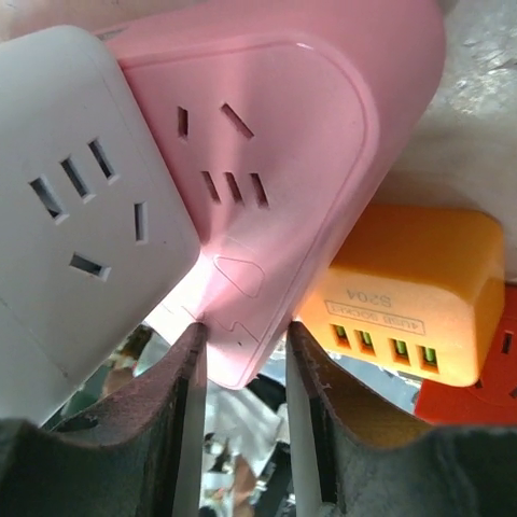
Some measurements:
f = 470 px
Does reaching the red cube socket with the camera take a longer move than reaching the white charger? yes
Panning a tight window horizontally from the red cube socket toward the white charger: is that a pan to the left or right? left
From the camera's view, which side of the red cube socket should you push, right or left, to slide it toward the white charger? right
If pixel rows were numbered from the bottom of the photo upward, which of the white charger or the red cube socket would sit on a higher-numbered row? the white charger
